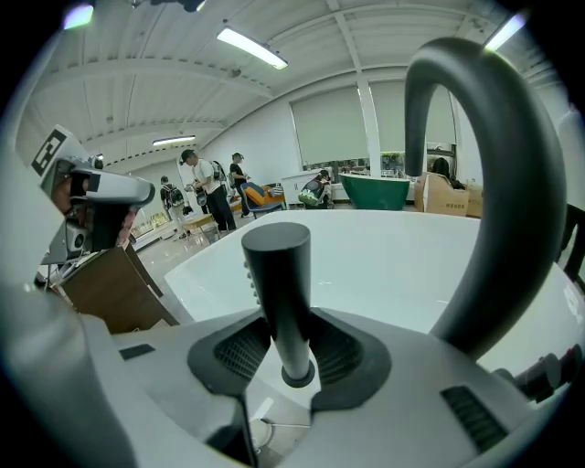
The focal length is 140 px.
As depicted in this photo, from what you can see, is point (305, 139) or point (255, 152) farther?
point (255, 152)

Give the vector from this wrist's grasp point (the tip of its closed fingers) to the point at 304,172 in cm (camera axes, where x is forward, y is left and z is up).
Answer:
(250.3, -23.7, 139.7)

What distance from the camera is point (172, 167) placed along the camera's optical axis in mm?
3423

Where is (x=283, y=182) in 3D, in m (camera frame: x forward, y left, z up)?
(2.892, 0.210, 1.243)

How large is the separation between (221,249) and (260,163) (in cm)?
365.7

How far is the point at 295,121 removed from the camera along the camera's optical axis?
101.93 inches

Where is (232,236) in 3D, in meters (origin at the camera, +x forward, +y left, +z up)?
(0.637, 0.295, 0.013)

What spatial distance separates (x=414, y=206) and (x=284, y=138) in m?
3.147

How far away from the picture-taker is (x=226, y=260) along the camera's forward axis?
0.491 m

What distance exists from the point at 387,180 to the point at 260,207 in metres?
1.949

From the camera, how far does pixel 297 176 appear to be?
267.0cm

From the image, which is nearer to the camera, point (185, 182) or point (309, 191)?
point (309, 191)

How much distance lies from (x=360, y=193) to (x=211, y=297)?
94.19 inches

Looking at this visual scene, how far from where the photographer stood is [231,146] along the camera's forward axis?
3.535 metres

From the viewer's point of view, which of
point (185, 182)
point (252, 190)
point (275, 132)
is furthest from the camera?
point (185, 182)

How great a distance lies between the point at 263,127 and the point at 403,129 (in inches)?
123.60

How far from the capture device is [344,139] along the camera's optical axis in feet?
7.936

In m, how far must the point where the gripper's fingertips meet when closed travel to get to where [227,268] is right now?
0.414

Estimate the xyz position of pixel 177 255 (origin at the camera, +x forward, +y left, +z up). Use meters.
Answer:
(2.030, 2.062, -0.294)

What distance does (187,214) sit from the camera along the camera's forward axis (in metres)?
4.304

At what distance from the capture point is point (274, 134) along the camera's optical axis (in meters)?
2.909

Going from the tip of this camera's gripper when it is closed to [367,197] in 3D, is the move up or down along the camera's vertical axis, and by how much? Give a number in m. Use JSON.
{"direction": "up", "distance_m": 0.734}

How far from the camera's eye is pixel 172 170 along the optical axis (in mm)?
3451

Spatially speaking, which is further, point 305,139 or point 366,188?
point 305,139

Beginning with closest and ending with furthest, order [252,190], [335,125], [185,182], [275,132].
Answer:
[252,190]
[335,125]
[275,132]
[185,182]

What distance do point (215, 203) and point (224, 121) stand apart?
2.912 meters

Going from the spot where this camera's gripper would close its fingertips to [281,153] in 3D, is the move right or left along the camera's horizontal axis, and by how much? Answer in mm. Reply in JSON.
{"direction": "left", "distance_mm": 275}
